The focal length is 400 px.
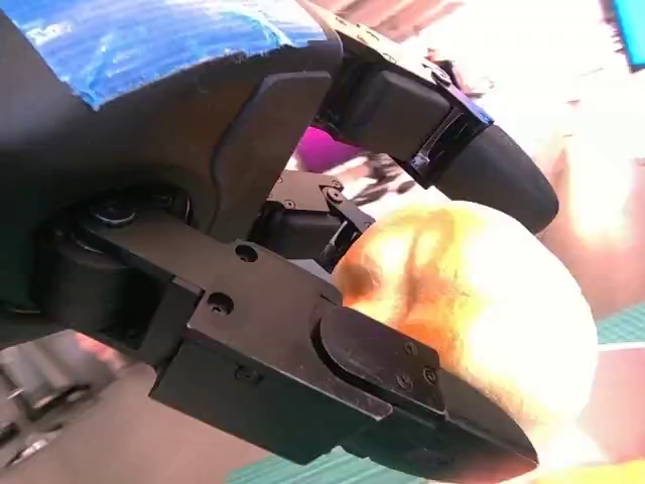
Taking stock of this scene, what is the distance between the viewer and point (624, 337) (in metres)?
0.38

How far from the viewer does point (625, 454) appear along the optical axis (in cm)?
27.8

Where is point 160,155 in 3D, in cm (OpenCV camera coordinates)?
(-2.5, -1.4, 6.1)

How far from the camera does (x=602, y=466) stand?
0.907ft

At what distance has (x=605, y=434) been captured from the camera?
0.29 meters

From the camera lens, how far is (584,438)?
0.29 m

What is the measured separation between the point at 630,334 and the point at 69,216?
1.574 feet

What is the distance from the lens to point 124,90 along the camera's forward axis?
5.2 centimetres

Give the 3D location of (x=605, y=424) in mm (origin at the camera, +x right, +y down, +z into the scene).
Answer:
(208, 131, 287)

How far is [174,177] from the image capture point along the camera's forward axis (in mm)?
66

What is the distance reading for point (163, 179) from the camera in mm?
65

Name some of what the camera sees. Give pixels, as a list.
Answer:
- roll (474, 301)

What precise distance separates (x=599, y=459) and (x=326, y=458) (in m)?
0.24
